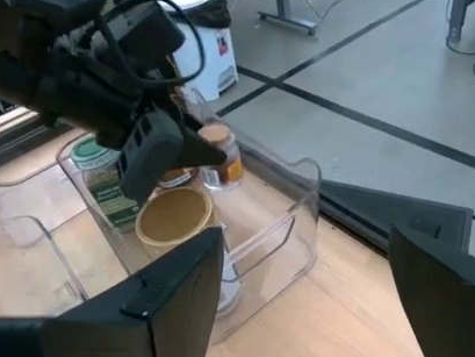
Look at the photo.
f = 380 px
**Question:** If the gripper moved sideways into the spice jar at column 222, row 176, which side of the gripper, left or right, would trail behind the contact, as the camera sees it?
**Answer:** right

**Question:** From the camera's point of view, which way should the gripper move to reach the spice jar at column 222, row 176, right or left?
**Answer:** left

